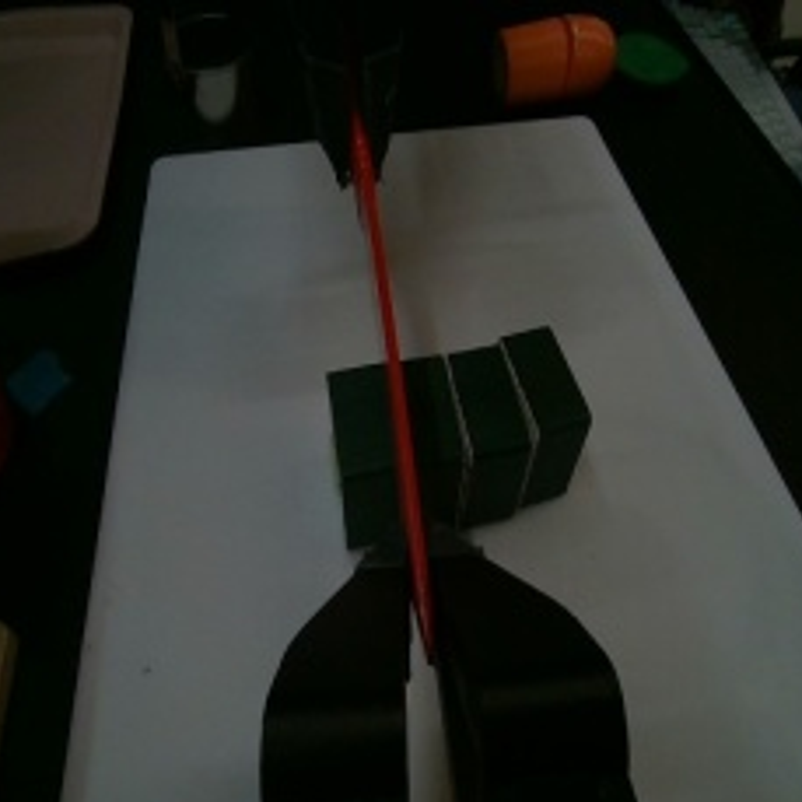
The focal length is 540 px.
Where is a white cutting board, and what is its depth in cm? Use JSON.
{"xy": [232, 457], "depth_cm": 22.8}
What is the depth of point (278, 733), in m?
0.07
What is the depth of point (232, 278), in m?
0.28
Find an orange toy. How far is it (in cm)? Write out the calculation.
Location: (555, 47)
Edge pixels: (501, 65), (612, 51)
Size in pixels = √((612 - 501)² + (65 - 51)²) = 112 px
Actual size ≈ 7.5 cm
Depth = focal length · actual size / size in pixels = 540 · 7.5 / 112 = 36.2 cm
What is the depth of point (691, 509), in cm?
21.8
